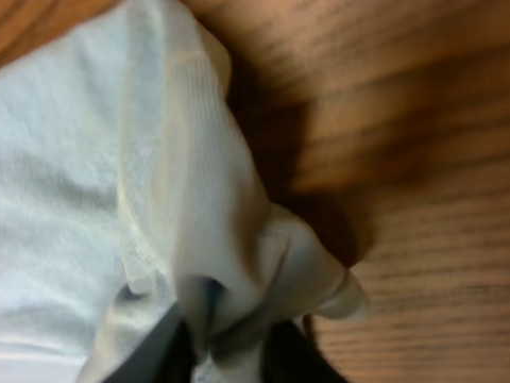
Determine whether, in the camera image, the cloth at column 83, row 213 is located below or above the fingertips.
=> above
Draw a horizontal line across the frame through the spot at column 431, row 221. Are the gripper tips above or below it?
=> below
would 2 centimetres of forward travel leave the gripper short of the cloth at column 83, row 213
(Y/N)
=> Y
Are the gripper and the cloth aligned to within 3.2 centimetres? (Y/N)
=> N
